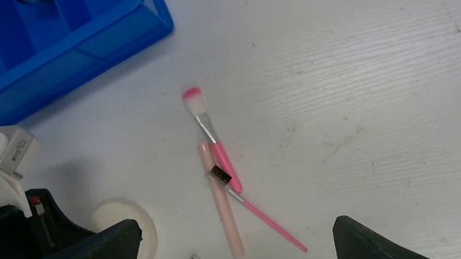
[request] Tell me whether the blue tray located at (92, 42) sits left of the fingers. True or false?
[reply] True.
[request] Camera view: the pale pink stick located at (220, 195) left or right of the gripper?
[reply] Left.
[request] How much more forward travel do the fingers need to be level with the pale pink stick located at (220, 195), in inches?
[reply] Roughly 5.6 inches.
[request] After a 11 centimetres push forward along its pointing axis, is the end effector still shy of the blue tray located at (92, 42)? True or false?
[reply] True.
